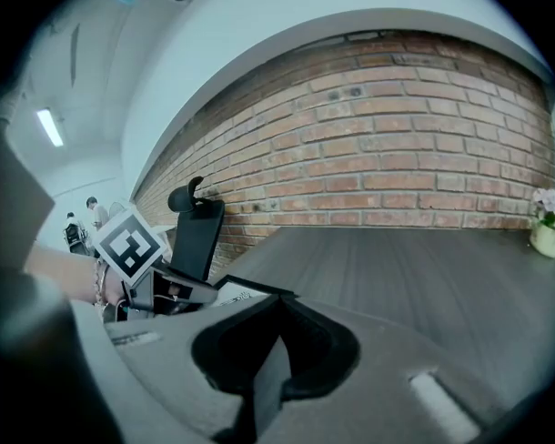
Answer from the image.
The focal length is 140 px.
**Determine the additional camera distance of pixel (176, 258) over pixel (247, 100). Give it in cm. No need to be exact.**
24 centimeters

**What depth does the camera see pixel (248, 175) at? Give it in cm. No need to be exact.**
59 centimeters

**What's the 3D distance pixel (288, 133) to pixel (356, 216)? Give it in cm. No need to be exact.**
38 centimeters

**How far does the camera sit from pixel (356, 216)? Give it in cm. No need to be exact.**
42 centimeters

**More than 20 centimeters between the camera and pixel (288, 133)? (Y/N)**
Y

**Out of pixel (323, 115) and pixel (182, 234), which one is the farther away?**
pixel (182, 234)

